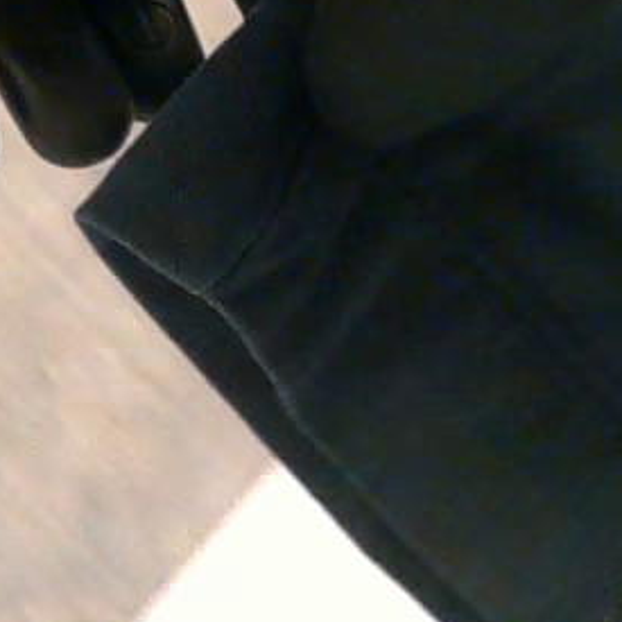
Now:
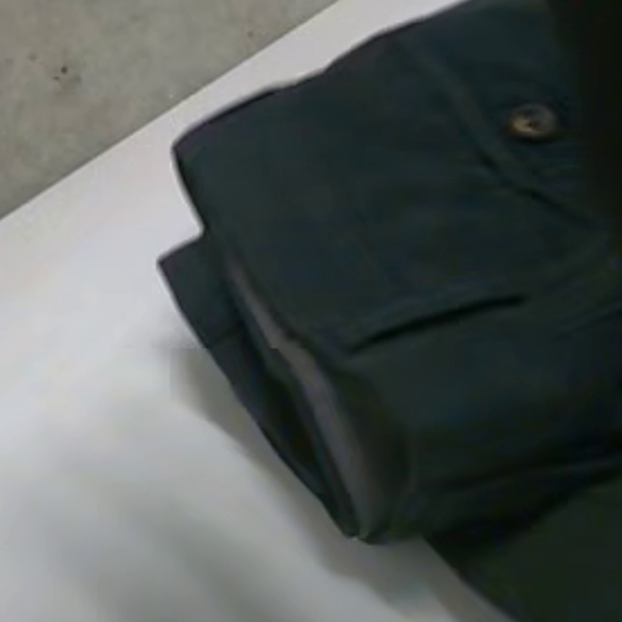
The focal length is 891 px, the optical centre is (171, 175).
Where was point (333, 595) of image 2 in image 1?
out of view
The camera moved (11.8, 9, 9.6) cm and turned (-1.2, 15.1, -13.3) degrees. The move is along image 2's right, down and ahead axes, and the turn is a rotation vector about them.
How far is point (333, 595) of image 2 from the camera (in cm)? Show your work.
In image 1: out of view, so can't triangulate
Depth ≈ 23.8 cm
